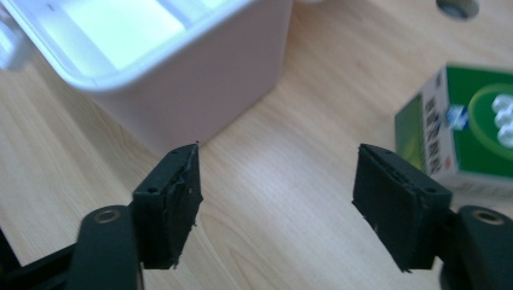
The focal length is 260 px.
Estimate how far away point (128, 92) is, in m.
0.137
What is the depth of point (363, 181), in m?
0.092
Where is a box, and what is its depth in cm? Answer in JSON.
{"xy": [455, 121], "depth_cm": 17.6}
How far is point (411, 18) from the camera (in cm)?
30.9
